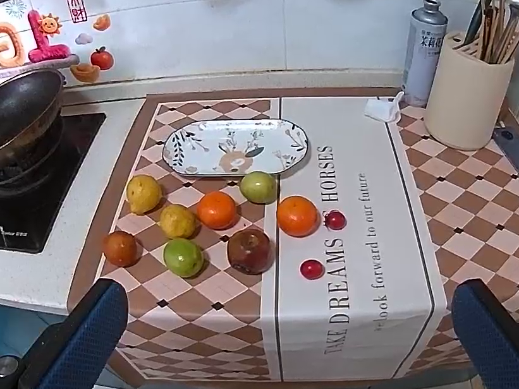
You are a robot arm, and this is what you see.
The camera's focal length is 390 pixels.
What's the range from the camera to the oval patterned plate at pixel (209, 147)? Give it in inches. That's 29.7 inches.
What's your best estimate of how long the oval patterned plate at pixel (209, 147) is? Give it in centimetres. It's 28.0 centimetres long.
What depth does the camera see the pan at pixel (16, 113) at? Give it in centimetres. The depth is 74.6 centimetres.
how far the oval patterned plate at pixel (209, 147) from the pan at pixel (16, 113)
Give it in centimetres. Estimated: 49.3 centimetres.
